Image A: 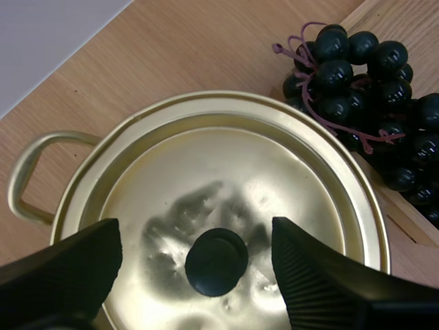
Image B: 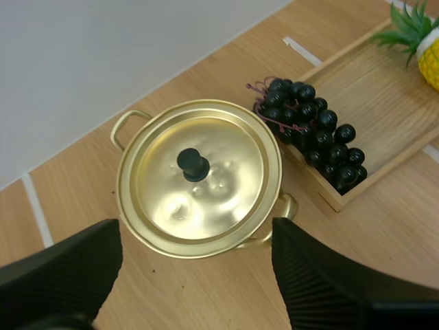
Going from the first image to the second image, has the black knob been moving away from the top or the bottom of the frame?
the bottom
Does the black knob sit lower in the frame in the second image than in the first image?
no
